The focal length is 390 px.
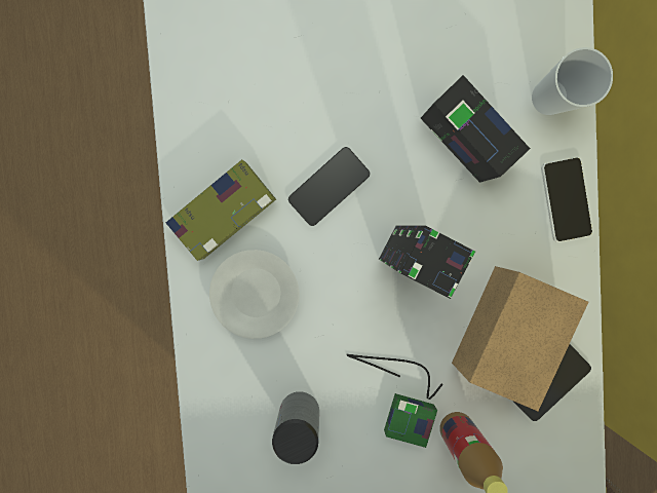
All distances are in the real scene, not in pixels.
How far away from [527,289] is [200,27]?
2.329ft

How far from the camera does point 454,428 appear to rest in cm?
68.0

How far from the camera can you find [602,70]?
0.614 metres

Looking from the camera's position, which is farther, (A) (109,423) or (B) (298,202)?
(A) (109,423)

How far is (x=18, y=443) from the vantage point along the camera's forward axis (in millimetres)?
1498

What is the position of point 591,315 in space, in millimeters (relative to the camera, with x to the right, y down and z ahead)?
(486, 128, 718)

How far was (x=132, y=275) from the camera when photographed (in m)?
1.465

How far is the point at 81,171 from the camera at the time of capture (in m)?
1.443

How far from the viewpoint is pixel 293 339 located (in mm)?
716

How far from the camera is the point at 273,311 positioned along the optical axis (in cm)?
70.8

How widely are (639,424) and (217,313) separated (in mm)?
970

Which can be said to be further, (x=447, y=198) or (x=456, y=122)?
(x=447, y=198)

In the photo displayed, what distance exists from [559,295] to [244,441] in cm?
60.8

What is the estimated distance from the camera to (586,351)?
72.2 cm

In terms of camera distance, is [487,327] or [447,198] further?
[447,198]

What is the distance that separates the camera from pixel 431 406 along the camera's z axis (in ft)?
2.333

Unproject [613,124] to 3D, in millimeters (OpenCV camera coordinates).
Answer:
(662, -283, 905)

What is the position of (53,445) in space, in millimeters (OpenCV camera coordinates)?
(-1058, 765, 1499)

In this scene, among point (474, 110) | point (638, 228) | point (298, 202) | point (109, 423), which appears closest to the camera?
point (474, 110)

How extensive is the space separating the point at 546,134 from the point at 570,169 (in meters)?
0.077

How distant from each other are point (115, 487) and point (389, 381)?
1.405 metres

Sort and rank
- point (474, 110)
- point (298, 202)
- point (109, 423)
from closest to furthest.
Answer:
1. point (474, 110)
2. point (298, 202)
3. point (109, 423)

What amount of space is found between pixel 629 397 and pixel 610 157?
1.855 ft
